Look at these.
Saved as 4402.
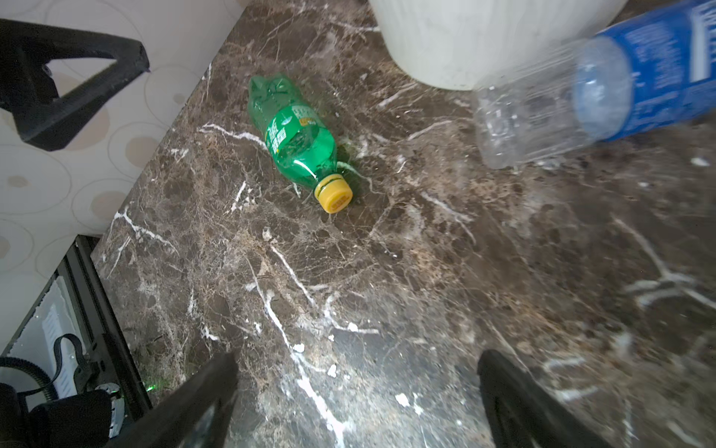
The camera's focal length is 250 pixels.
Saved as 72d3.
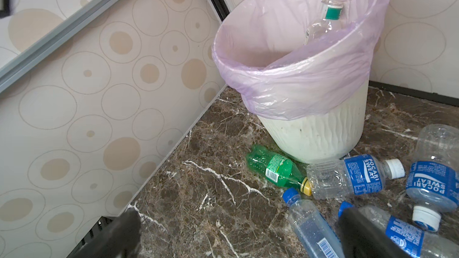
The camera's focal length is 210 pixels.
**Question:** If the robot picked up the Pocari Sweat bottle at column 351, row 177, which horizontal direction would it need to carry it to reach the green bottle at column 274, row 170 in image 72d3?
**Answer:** Left.

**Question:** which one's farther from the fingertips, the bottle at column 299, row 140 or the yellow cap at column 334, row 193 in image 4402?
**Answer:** The bottle.

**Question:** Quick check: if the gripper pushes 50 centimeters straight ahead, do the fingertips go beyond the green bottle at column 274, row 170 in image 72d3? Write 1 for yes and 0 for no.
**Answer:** 1

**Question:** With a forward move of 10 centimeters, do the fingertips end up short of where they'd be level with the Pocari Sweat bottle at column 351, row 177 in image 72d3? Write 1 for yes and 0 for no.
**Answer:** 1

